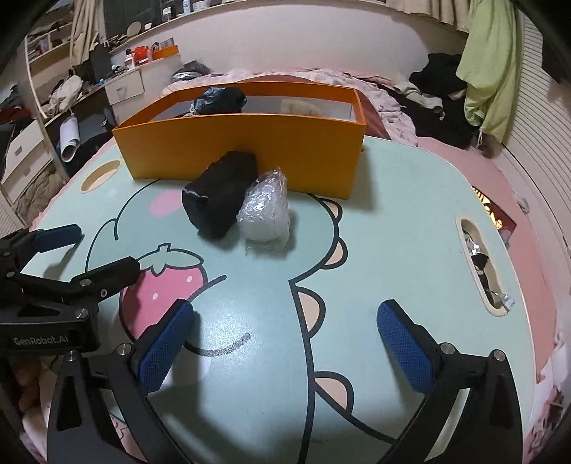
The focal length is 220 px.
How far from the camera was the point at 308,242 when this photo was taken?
5.55 inches

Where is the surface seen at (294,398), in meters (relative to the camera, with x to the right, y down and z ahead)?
(0.004, 0.073, 0.083)

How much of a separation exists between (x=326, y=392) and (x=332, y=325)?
0.117 ft

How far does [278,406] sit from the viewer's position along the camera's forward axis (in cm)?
8.0

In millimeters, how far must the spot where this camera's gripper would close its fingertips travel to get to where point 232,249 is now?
47

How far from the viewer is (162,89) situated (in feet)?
3.178

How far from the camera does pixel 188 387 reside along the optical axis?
0.084m

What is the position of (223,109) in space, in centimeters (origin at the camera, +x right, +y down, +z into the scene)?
(-6.1, -12.9, 18.5)

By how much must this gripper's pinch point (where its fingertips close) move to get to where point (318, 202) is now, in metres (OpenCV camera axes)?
(0.025, -0.065, 0.035)

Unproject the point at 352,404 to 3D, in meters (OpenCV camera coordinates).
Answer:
(0.032, 0.078, 0.079)

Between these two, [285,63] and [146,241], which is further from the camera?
[285,63]

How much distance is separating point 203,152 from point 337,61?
127.9 cm

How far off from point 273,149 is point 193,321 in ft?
0.399

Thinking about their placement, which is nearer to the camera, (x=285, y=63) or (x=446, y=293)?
(x=446, y=293)

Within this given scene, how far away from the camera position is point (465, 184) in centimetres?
19.0

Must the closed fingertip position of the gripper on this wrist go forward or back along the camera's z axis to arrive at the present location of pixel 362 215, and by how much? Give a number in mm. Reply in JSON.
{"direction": "forward", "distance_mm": 27}

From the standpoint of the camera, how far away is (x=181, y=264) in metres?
0.130

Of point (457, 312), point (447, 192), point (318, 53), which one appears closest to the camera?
point (457, 312)

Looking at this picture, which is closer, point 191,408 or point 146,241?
point 191,408

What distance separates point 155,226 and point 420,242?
203mm

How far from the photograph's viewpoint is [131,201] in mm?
175

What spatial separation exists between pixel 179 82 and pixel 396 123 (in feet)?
3.368

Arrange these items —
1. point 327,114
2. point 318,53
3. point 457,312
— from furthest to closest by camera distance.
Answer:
point 318,53, point 327,114, point 457,312

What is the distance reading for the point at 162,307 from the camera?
11.1 cm

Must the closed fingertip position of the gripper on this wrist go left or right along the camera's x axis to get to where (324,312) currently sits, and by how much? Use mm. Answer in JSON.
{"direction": "right", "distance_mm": 20}

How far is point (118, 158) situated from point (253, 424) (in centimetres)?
35.2

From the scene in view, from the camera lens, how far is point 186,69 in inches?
38.56
